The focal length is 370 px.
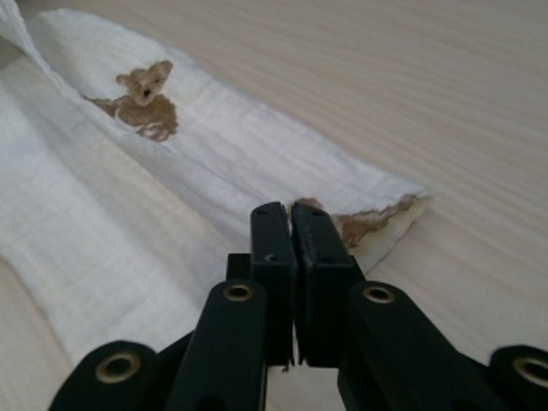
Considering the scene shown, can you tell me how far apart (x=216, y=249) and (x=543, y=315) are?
139 mm

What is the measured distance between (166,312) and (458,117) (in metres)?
0.200

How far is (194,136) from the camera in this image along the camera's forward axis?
219 millimetres

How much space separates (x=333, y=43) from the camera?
0.283m

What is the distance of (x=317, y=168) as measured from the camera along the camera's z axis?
200mm

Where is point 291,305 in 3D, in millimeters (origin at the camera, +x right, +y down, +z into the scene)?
(4, 21, 77)

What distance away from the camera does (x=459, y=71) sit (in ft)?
0.854

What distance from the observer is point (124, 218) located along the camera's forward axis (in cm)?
18.6

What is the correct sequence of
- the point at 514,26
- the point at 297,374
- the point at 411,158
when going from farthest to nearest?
the point at 514,26 > the point at 411,158 > the point at 297,374

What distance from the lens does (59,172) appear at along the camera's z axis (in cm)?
20.6

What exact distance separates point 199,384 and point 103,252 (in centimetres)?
14.5

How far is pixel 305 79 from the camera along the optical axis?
256mm

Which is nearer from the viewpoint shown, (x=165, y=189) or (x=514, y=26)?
(x=165, y=189)

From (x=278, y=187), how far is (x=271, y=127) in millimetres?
46

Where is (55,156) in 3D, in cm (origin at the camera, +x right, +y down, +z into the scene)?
(-13.1, -2.9, 21.3)

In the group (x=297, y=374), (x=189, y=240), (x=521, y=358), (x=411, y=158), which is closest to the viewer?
(x=521, y=358)

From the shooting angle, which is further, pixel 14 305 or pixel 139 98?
pixel 139 98

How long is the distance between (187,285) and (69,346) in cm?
5.4

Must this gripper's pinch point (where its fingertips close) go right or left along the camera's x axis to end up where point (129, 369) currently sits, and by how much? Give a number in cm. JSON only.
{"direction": "left", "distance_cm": 2.3}

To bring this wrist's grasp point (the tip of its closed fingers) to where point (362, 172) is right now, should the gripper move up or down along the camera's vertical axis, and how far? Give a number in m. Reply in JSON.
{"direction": "up", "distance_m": 0.024}

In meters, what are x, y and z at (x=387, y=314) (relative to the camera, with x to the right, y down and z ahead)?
(0.019, 0.019, 0.065)

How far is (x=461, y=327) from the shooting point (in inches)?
6.02

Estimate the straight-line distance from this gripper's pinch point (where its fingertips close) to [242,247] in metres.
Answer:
0.063

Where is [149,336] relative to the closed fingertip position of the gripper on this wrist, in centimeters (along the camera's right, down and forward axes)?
(-5.2, 4.7, 3.7)

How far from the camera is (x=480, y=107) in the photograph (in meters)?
0.237

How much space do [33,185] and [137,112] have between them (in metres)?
0.074

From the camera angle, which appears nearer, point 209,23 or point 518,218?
point 518,218
